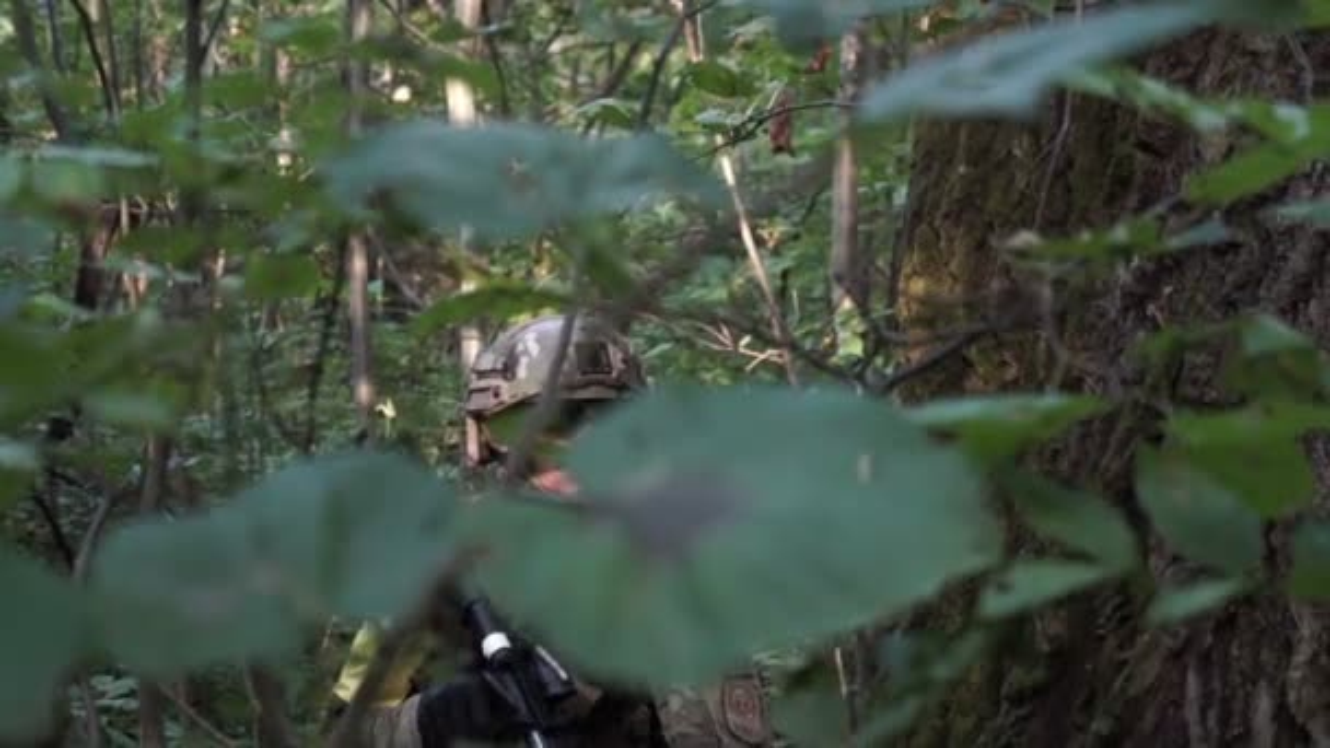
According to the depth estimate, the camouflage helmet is 4.44m from the camera.
